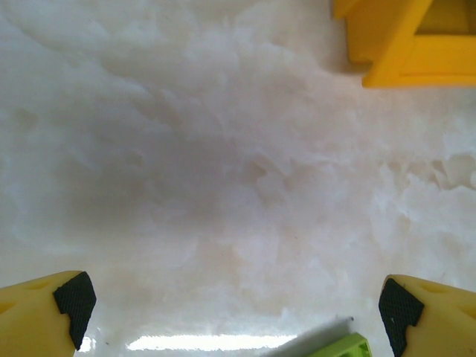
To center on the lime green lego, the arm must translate right.
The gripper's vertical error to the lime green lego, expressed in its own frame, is 87 mm down.
